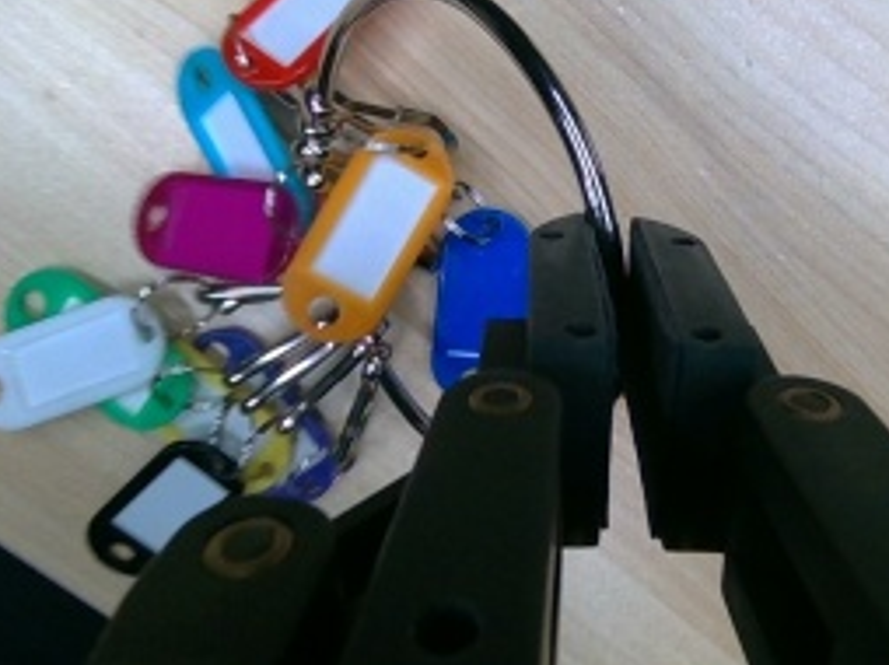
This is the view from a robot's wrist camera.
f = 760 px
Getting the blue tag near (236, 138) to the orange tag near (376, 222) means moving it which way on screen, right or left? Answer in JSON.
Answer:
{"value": "right"}
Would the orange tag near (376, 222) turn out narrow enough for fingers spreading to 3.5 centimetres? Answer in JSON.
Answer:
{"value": true}
